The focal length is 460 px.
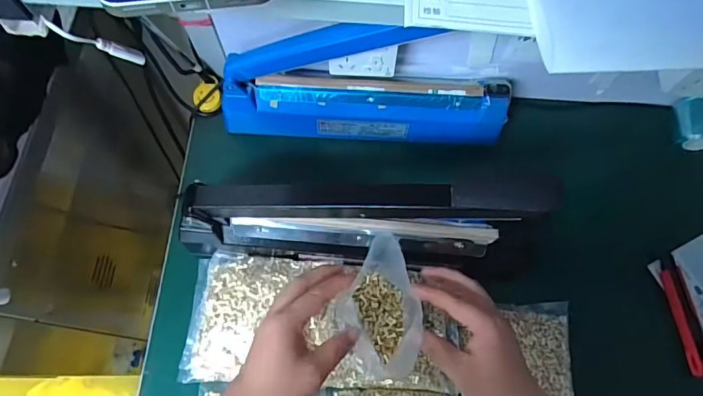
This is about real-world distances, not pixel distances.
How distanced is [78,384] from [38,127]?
948 mm

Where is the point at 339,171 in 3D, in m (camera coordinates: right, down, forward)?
(-0.021, -0.045, 0.778)

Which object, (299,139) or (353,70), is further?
(299,139)

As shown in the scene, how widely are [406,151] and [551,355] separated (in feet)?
1.27

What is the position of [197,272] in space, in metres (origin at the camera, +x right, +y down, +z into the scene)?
(-0.201, 0.097, 0.595)

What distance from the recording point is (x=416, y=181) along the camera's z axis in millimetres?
817

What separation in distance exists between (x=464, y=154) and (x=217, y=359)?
0.52 m

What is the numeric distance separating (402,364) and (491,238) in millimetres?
180

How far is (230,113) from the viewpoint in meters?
0.63

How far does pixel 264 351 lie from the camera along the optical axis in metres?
0.40

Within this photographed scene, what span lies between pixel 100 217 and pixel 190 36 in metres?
0.39

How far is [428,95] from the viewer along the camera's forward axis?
612 millimetres

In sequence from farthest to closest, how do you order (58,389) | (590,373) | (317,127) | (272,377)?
1. (58,389)
2. (590,373)
3. (317,127)
4. (272,377)

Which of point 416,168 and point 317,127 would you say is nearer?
point 317,127

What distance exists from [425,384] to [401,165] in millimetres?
380

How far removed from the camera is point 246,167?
2.382ft

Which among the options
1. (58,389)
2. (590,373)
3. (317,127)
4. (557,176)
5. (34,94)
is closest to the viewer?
(34,94)

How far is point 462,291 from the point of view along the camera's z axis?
0.45 metres

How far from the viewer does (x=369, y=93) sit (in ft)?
2.01

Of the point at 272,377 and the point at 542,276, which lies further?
the point at 542,276

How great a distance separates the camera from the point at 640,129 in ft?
2.33

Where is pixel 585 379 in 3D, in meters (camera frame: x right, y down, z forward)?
(0.372, 0.289, 0.725)

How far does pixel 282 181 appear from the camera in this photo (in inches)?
29.95
